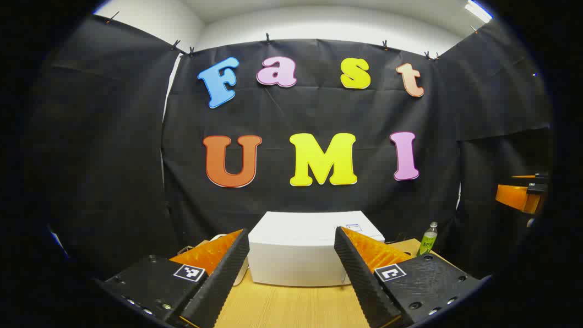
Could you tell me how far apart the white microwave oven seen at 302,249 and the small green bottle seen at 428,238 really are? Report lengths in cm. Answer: About 50.9 cm.
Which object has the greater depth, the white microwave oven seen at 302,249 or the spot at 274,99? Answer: The spot at 274,99.
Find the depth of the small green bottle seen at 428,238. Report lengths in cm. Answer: About 47.1 cm.
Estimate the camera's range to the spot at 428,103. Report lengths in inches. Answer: About 30.1 in.
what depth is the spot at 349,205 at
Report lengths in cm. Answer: About 86.7 cm.
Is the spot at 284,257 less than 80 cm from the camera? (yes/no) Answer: Yes.
